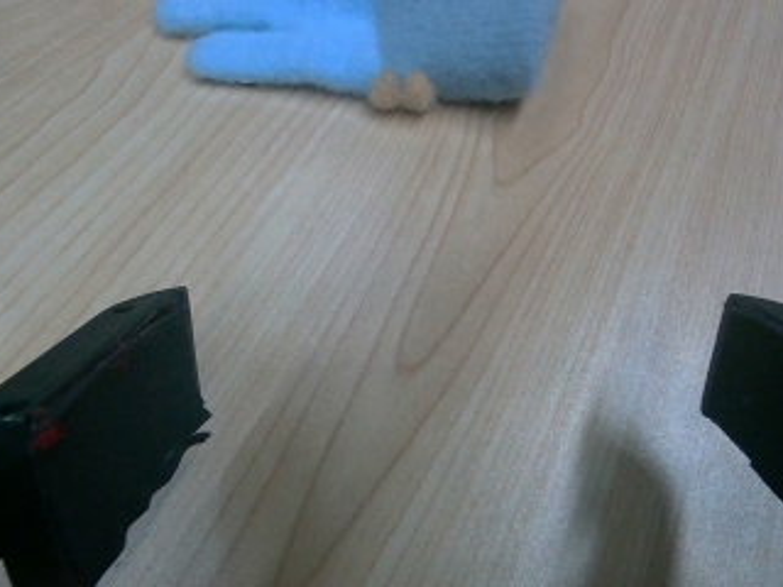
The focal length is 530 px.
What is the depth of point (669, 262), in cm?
12.7
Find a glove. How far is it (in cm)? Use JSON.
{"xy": [402, 52], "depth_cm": 14.4}
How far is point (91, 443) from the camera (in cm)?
6.3
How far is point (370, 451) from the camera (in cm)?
10.4
